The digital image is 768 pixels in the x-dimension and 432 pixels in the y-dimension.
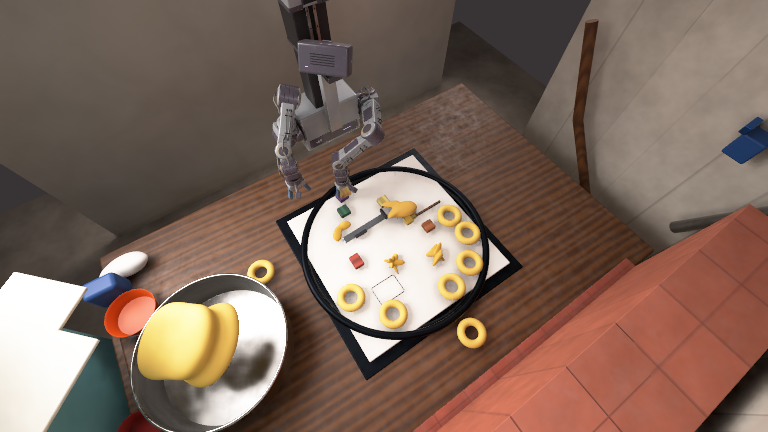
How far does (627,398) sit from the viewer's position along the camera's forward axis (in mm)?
828

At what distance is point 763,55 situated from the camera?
1.35 meters

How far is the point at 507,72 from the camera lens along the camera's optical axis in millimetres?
3559

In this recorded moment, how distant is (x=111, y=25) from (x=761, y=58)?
291.7cm

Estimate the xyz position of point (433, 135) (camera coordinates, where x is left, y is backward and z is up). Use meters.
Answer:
(-0.311, -2.081, 0.506)

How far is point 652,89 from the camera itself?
5.722 ft

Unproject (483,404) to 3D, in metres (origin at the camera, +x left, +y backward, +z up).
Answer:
(-0.341, -1.136, -0.646)

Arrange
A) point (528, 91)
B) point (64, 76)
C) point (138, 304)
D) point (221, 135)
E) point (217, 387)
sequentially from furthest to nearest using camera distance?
point (528, 91) > point (221, 135) > point (64, 76) > point (138, 304) > point (217, 387)

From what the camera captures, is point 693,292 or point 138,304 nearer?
point 693,292

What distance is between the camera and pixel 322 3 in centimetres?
113.2

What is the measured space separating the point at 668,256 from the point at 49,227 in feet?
13.10

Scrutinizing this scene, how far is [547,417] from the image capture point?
80.8 cm

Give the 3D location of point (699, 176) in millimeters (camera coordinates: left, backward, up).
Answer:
(-1673, -1757, 209)

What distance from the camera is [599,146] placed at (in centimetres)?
215.7

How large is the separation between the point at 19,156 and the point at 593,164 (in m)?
3.46

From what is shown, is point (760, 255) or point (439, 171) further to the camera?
point (439, 171)

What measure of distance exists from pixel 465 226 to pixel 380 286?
20.98 inches

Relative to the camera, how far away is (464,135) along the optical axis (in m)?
2.08

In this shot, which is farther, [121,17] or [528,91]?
[528,91]

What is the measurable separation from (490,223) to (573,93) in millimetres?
1110

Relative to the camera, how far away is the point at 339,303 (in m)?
1.50

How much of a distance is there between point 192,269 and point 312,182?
75.5 cm

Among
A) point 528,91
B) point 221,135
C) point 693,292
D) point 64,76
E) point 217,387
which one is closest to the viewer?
point 693,292
